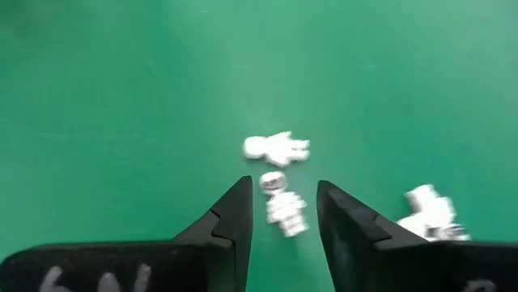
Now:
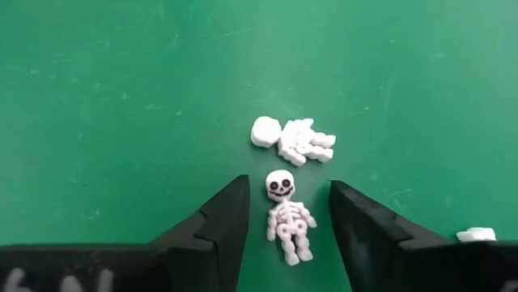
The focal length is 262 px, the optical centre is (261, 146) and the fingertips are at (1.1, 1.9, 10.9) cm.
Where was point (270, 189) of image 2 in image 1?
[264, 186]
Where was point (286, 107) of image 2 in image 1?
[267, 127]
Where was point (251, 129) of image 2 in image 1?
[242, 146]
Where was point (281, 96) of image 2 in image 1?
[262, 119]
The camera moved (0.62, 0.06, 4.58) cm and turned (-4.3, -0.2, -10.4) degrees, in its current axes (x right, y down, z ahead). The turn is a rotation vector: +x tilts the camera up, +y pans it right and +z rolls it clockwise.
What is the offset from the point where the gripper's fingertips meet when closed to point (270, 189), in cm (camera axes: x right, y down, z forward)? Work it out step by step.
Same point in image 1: (264, 186)
Lens distortion: too large to triangulate
Depth ≈ 10.6 cm
Right of the camera = (x - centre x) × depth / focal length = (270 - 261) × 10.6 / 262 = 0.4 cm
Down from the camera = (y - centre y) × depth / focal length = (189 - 146) × 10.6 / 262 = 1.7 cm
From the fingertips = (right, down, depth) - fingertips = (0.4, 1.7, 10.6) - (1.1, 1.9, 10.9) = (-0.7, -0.2, -0.3) cm
Between the fingers? yes
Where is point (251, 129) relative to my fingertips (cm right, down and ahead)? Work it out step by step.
Same point in image 1: (242, 146)
Lens distortion: too large to triangulate
Depth ≈ 11.6 cm
Right of the camera = (x - centre x) × depth / focal length = (251 - 261) × 11.6 / 262 = -0.4 cm
Down from the camera = (y - centre y) × depth / focal length = (129 - 146) × 11.6 / 262 = -0.8 cm
From the fingertips = (right, down, depth) - fingertips = (-0.4, -0.8, 11.6) - (1.1, 1.9, 10.9) = (-1.5, -2.7, 0.7) cm
Between the fingers? no
